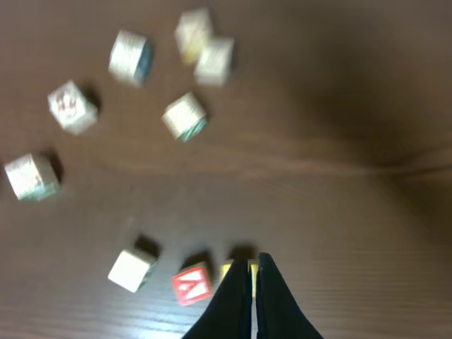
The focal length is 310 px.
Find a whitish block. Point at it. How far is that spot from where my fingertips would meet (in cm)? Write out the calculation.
Where the fingertips would meet: at (247, 280), depth ≈ 9.5 cm
Whitish block: at (185, 118), depth ≈ 32.8 cm
Forward = object depth - fingertip depth = 32.8 - 9.5 = 23.3 cm
Right of the fingertips ≈ -6.7 cm
Down from the fingertips ≈ -8.8 cm
Distance = √(forward² + right² + down²) = √(23.3² + (-6.7)² + (-8.8)²) = 25.8 cm
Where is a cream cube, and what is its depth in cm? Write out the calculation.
Pixel: (211, 73)
Opposite edges: (199, 58), (230, 63)
Span in pixels = √((230 - 199)² + (63 - 58)²) = 31 px
Actual span ≈ 3.5 cm
Distance from the camera = focal length · actual span / span in pixels = 310 · 3.5 / 31 = 35.0 cm
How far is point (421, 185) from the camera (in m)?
0.351
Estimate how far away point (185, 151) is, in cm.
35.3
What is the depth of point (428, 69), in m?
0.376
